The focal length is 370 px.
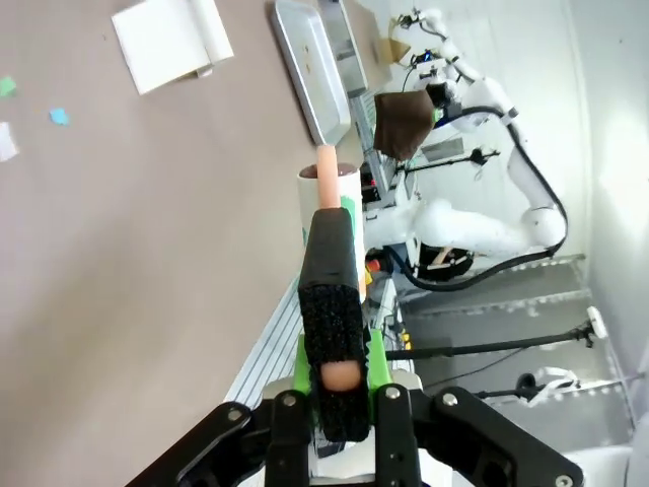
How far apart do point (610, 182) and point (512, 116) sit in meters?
2.998

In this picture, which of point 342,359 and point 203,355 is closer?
point 342,359

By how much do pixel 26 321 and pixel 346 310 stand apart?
0.257 metres

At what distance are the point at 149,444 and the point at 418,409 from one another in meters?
0.311

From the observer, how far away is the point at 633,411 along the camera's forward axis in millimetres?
2229

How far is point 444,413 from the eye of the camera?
0.096 m

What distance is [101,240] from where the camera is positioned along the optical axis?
0.287 meters

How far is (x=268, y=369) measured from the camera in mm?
509

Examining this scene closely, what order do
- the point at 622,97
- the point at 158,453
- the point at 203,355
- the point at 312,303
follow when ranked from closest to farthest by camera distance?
the point at 312,303, the point at 158,453, the point at 203,355, the point at 622,97

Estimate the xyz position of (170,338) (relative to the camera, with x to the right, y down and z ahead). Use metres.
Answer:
(-0.169, 0.079, 0.353)

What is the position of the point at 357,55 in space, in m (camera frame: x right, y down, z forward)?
(0.149, -1.219, 1.919)

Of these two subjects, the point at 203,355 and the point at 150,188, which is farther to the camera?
the point at 203,355

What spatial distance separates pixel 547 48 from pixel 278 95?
390.2 cm

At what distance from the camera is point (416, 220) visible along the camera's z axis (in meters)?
1.023

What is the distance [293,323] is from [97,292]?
0.356m

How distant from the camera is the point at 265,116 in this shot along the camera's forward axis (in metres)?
0.592

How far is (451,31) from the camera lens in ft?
10.840

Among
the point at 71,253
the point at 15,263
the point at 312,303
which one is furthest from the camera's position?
the point at 71,253

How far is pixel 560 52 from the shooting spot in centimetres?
293.2

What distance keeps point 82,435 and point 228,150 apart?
399 millimetres

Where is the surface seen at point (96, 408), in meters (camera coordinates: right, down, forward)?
(-0.203, 0.126, 0.253)

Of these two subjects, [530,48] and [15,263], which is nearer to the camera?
[15,263]

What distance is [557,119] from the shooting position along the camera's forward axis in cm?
328.0
